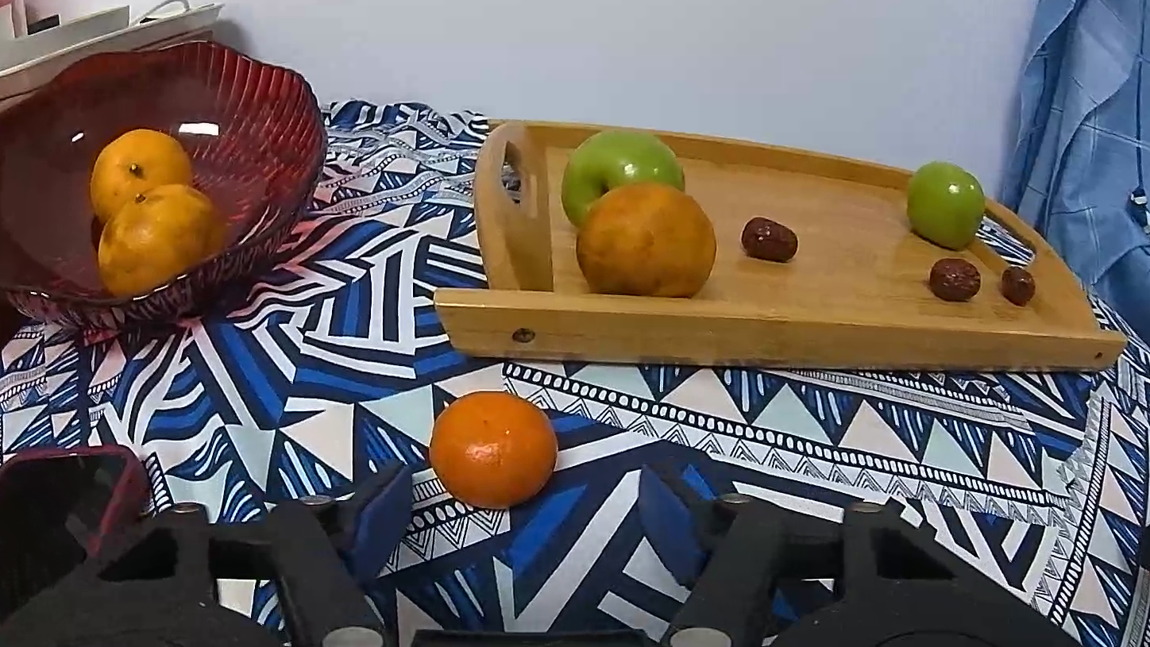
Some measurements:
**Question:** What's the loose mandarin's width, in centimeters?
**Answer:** 3.5 centimetres

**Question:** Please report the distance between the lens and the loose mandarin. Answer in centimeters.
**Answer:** 15.5 centimetres

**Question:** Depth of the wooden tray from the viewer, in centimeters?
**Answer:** 36.7 centimetres

